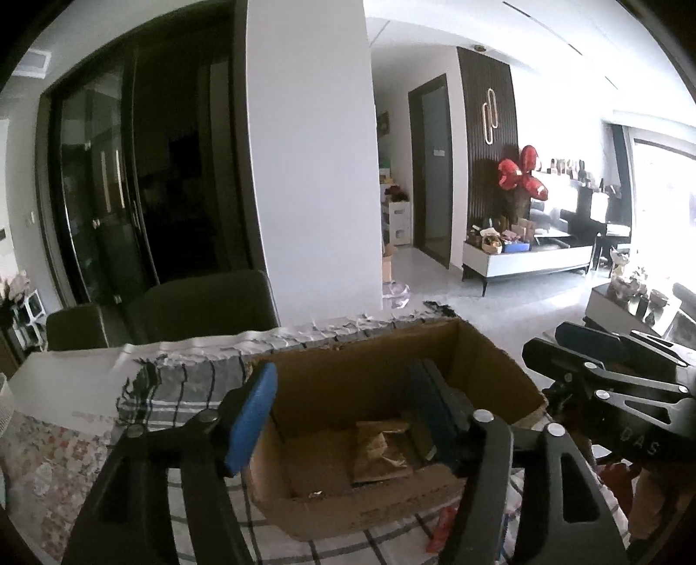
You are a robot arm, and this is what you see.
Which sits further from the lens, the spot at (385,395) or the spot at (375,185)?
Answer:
the spot at (375,185)
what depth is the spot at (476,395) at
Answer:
approximately 26 centimetres
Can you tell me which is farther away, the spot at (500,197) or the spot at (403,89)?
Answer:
the spot at (403,89)
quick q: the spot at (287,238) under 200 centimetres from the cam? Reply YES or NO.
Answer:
YES
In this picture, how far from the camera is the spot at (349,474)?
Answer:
approximately 26 centimetres
